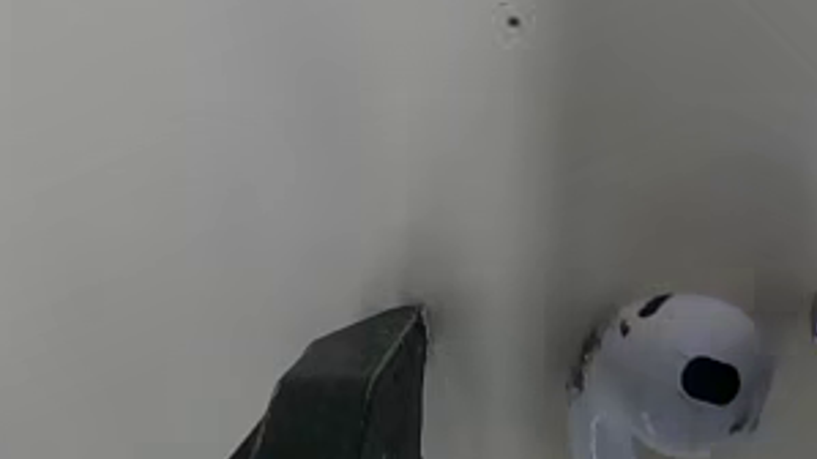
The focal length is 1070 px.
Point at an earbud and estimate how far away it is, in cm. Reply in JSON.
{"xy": [670, 386], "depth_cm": 9.9}
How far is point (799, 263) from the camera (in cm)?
10.2
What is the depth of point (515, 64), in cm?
9.5
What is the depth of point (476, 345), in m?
0.105
